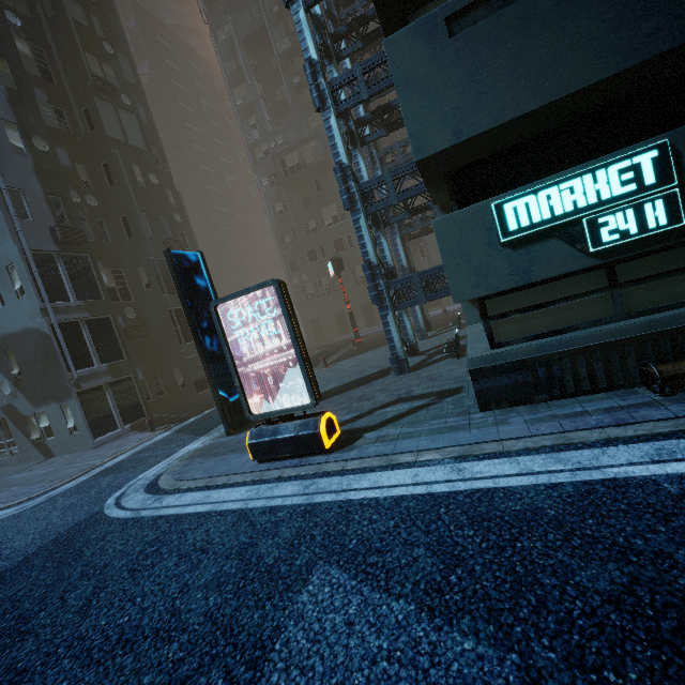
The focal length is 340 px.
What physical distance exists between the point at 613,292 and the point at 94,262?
64.1ft

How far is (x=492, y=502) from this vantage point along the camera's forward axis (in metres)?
3.81

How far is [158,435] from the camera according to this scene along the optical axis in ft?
44.0

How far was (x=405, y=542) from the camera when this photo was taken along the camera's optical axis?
3613 mm

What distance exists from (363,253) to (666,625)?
9.54 m

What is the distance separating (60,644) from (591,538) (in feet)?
17.8

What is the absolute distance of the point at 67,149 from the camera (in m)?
18.0

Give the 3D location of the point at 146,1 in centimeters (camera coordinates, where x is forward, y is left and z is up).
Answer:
(5809, 3331, 5782)

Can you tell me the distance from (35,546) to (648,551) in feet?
30.1

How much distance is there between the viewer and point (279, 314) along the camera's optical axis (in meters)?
61.2

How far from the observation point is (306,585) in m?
3.43

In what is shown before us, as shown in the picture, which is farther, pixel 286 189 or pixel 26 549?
pixel 286 189

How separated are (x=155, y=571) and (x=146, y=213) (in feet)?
67.6

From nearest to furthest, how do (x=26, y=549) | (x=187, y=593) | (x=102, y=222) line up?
(x=187, y=593), (x=26, y=549), (x=102, y=222)

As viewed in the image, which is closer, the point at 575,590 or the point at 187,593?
the point at 575,590

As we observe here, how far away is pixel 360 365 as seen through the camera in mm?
14766

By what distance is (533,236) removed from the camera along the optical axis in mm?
5438

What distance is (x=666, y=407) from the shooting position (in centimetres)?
454

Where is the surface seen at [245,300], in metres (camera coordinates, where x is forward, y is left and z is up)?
(52.66, 14.89, 6.50)

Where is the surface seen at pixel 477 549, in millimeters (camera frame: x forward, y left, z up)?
(3230, -1277, -1953)

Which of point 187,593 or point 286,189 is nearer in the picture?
point 187,593

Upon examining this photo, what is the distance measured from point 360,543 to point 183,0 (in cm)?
9930

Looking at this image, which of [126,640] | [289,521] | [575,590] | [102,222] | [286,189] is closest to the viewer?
[575,590]
